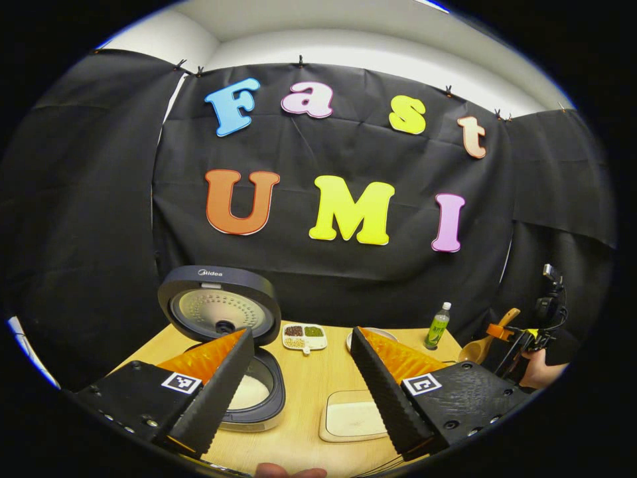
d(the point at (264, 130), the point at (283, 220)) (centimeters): 44.6
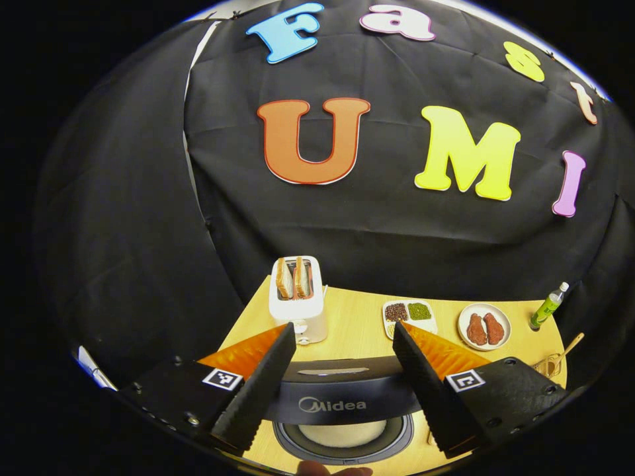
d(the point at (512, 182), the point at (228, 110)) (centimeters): 92.3
